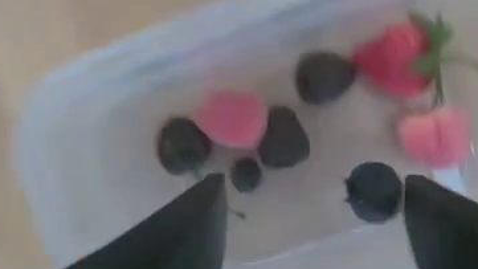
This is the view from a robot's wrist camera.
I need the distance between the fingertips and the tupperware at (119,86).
The gap is 13.2 cm.
